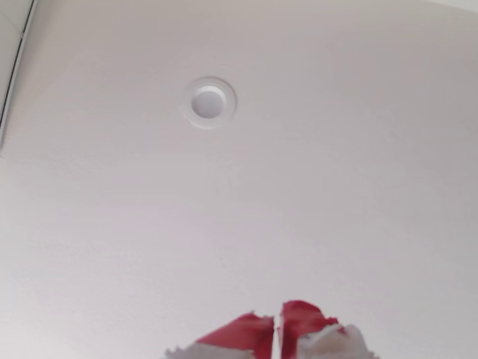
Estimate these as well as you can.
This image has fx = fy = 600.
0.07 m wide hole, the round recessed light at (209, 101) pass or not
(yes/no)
No

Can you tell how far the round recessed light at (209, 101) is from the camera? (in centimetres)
Close to 133.5 cm.

